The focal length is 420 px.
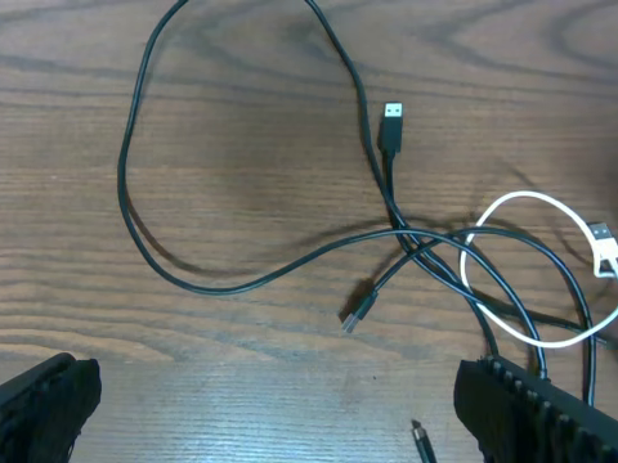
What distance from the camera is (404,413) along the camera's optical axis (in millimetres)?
291

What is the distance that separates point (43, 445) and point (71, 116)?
0.312 metres

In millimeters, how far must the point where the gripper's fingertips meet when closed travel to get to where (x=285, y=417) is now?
214

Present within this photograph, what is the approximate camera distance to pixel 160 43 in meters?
0.332

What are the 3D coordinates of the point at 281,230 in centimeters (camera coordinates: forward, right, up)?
(30.9, -2.1, 0.0)

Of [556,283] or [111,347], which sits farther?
[556,283]

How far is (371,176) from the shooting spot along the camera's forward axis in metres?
0.320

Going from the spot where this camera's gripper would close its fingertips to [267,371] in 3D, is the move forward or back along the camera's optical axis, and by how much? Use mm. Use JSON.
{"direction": "forward", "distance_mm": 196}

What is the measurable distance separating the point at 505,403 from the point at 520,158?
0.290m

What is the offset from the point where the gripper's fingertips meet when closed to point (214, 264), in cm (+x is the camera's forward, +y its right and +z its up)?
(20.8, -6.2, 1.0)

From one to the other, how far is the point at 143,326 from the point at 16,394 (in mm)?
238

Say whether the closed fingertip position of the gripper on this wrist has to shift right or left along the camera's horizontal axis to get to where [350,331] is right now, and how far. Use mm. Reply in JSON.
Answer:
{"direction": "right", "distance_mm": 37}

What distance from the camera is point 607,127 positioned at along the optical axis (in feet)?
1.096

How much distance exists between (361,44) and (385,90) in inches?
1.74

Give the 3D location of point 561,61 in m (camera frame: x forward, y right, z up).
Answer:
(0.342, 0.199, 0.135)

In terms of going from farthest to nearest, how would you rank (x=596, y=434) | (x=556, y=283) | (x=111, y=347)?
(x=556, y=283) > (x=111, y=347) > (x=596, y=434)

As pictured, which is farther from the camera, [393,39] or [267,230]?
[393,39]

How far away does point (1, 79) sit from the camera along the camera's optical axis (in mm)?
321

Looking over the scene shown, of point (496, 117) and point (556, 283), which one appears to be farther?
point (496, 117)

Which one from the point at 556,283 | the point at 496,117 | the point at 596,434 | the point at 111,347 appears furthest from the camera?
the point at 496,117

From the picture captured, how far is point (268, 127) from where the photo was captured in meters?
0.323

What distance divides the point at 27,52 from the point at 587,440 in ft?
1.373

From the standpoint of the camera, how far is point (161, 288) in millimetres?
298

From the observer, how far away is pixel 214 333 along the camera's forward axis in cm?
29.4

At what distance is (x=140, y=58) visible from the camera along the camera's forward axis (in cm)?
32.9

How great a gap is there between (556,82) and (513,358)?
21.5 centimetres

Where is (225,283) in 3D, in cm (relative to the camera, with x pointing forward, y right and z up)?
(30.1, -6.1, -3.8)
